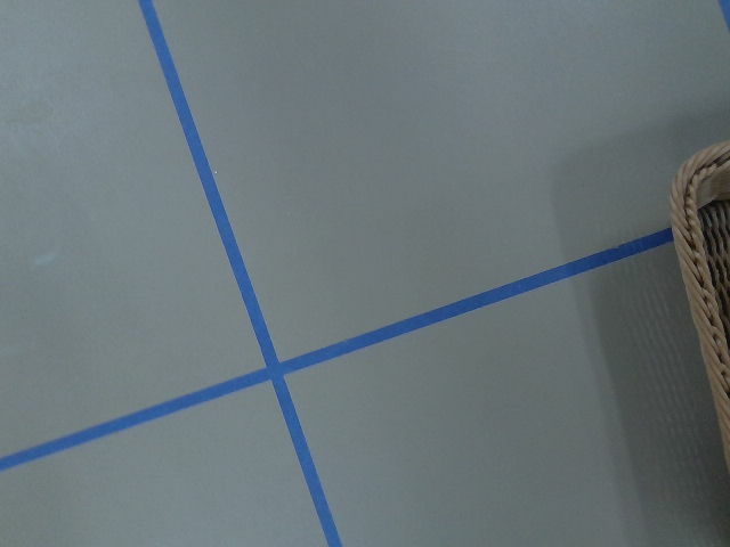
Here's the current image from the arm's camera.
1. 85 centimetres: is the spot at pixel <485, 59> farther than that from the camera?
No
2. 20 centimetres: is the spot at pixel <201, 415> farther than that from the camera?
Yes
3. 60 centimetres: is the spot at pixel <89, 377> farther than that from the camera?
No
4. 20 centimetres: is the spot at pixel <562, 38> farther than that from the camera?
Yes
